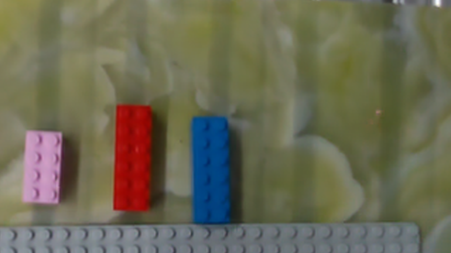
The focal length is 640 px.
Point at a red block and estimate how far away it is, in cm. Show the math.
Position in the image: (132, 115)
Edge pixels: (131, 210), (134, 105)
Apparent size = √((134 − 131)² + (210 − 105)²) = 105 px
Physical size ≈ 4.5 cm
Distance = focal length × physical size ÷ apparent size = 640 × 4.5 ÷ 105 = 27.4 cm
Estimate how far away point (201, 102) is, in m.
0.29
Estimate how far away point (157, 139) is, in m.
0.29
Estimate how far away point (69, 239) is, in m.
0.28
